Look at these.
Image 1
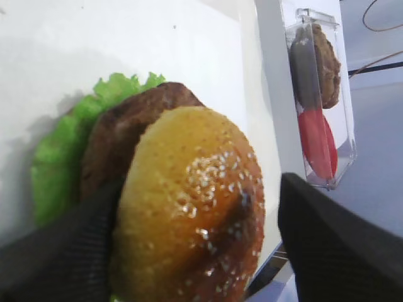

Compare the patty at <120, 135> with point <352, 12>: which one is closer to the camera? The patty at <120, 135>
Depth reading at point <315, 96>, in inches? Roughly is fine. 13 in
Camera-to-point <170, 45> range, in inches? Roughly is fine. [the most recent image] 8 in
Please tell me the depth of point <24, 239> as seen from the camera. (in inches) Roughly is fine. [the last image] 3 in
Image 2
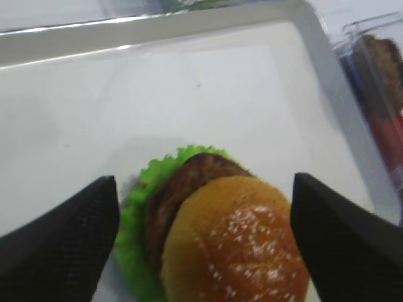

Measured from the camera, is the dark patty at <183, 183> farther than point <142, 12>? No
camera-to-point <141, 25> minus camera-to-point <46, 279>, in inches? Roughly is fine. 6 in
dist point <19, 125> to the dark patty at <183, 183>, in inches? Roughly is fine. 4 in
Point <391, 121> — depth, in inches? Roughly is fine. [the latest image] 12 in
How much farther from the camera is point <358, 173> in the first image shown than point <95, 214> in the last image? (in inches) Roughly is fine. 58 in
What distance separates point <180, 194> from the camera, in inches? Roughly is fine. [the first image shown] 4 in
